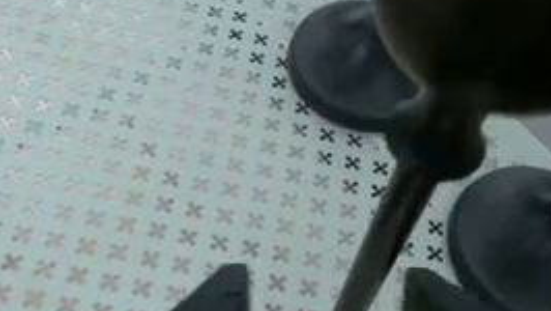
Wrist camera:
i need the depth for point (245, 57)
11.4 inches.
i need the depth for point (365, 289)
4.2 inches.
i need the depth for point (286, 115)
10.8 inches.
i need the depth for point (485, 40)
2.5 inches.
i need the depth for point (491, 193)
10.0 inches.
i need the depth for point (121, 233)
9.3 inches.
